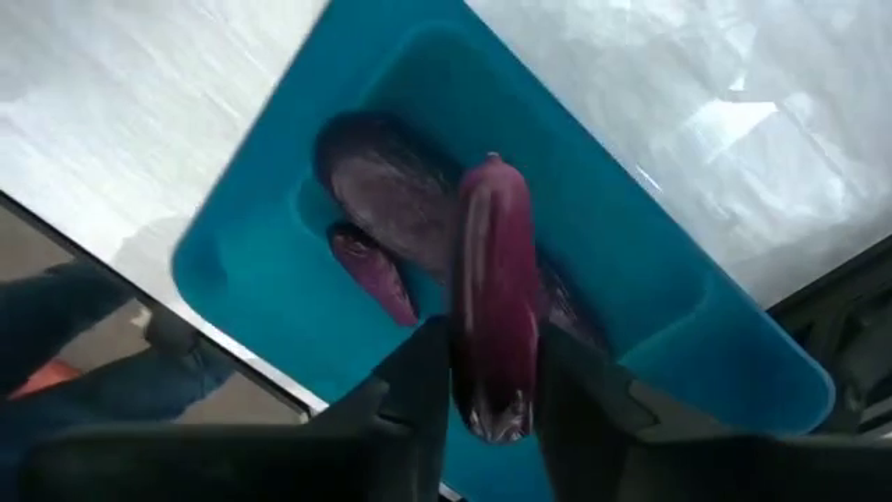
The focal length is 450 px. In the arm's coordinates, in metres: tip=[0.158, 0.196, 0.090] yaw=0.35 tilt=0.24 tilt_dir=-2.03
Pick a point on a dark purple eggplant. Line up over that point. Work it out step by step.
Dark purple eggplant: pixel (495, 294)
Spot straight below the gripper: (491, 331)
Gap right in the image ≈ 0.001 m
Gap up in the image ≈ 0.019 m
Image right, in the arm's axes = (cos(yaw), sin(yaw)) = (cos(0.35), sin(0.35)) = (0.939, 0.343)
Image up, in the arm's axes = (-sin(yaw), cos(yaw)) = (-0.343, 0.939)
Move = gap right · image right + gap up · image up = 0.001 · (0.939, 0.343) + 0.019 · (-0.343, 0.939) = (-0.006, 0.018) m
Target = tip + move = (0.158, 0.196) + (-0.006, 0.018) = (0.152, 0.214) m
Length of the move = √((-0.006)² + 0.018²) = 0.019 m
Lined up before moving (within 0.02 m)? 0.019 < 0.02, so yes
